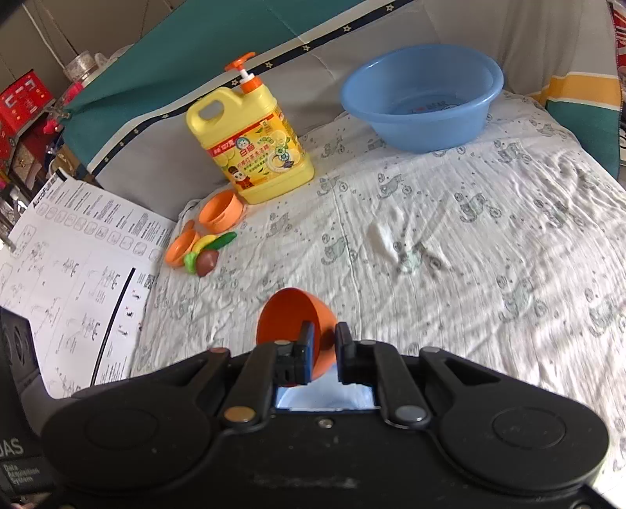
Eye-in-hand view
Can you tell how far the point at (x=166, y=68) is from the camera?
47.5 centimetres
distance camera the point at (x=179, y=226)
64.1 centimetres
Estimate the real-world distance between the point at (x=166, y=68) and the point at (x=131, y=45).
16.2 centimetres
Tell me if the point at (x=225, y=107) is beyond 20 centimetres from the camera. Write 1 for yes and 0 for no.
1
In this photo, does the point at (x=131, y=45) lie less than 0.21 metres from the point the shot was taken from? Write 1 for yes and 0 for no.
0
